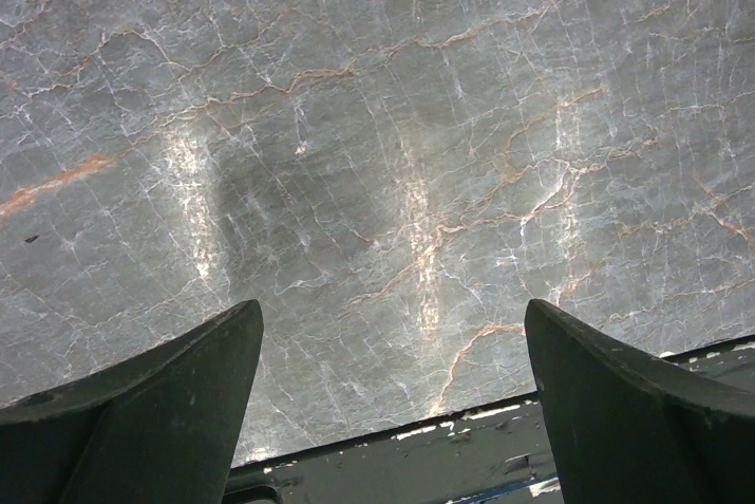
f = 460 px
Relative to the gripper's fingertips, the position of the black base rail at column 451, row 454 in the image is lower.
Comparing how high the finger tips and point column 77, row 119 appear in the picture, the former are lower.
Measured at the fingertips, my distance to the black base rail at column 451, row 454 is 16.7 cm.
